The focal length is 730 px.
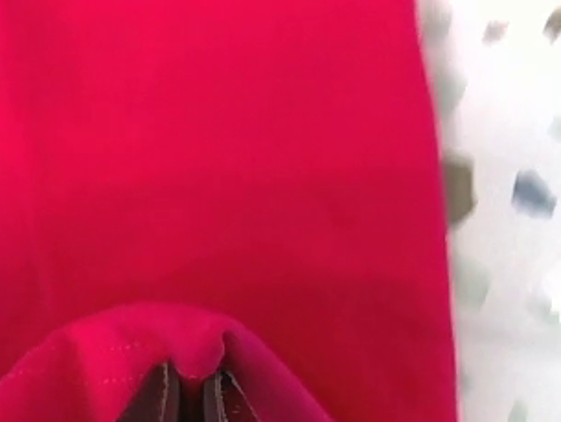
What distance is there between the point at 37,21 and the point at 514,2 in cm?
12.4

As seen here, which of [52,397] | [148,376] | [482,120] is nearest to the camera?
[148,376]

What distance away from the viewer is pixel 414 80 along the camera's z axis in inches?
7.38

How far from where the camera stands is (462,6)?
185 mm

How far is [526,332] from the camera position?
199 mm

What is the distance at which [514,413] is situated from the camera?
8.03 inches

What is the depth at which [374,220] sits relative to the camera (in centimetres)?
19.5

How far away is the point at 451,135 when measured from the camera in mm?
192

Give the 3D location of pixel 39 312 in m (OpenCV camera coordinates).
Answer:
(-0.077, 0.032, 0.222)

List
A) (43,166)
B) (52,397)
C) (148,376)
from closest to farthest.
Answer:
(148,376) < (52,397) < (43,166)

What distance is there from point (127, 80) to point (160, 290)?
0.198ft

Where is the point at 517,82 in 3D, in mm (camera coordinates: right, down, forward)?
(57, -30, 186)

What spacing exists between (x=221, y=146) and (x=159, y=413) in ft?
0.336

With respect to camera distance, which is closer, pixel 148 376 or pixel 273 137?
pixel 148 376

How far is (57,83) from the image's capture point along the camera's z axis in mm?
206

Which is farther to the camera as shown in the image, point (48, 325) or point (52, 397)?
point (48, 325)

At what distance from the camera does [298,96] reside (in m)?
0.193

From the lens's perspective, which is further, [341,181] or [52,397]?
[341,181]

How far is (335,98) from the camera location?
191 millimetres

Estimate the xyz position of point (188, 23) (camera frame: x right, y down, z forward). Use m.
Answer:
(-0.025, -0.049, 0.195)

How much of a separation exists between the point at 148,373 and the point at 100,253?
0.077 metres

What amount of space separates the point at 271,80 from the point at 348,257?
5.1 cm

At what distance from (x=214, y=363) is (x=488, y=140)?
95 millimetres
